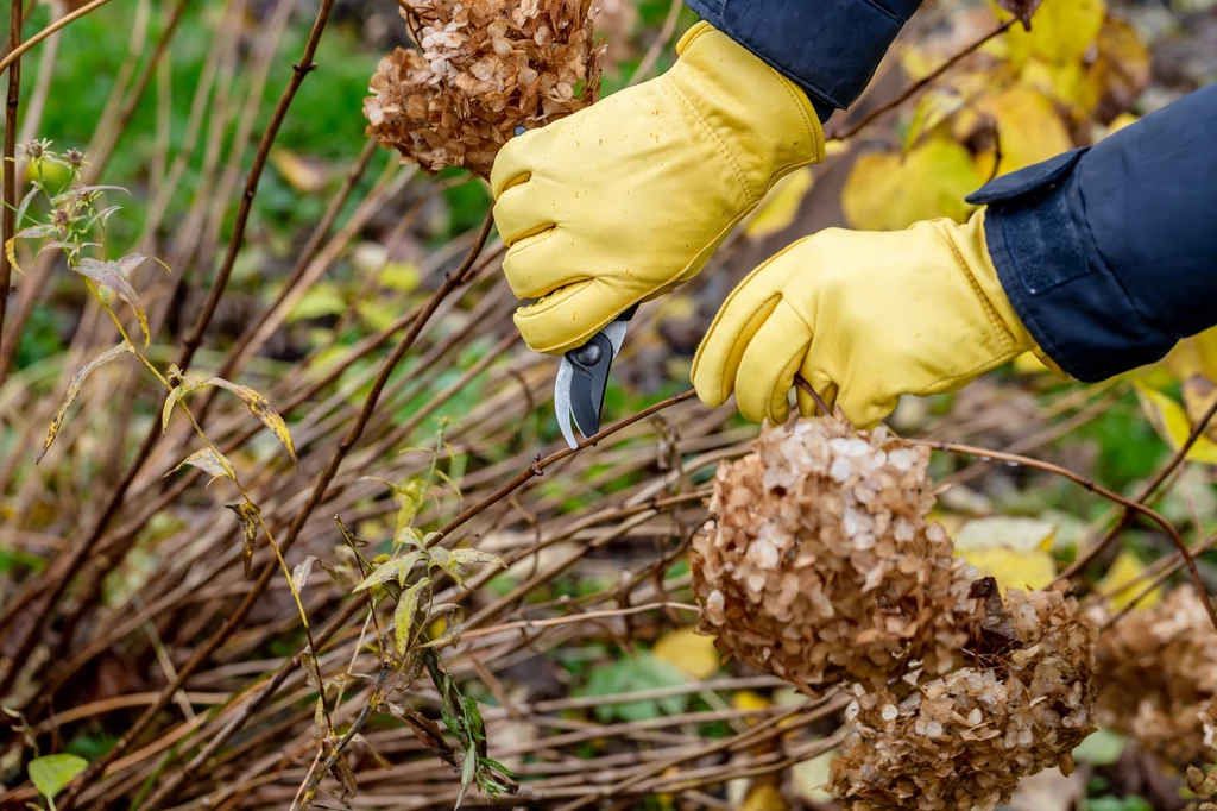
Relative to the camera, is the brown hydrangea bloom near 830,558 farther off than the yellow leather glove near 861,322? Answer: No.
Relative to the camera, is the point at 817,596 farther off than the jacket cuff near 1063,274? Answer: No.
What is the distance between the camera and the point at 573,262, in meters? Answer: Approx. 0.937 metres.
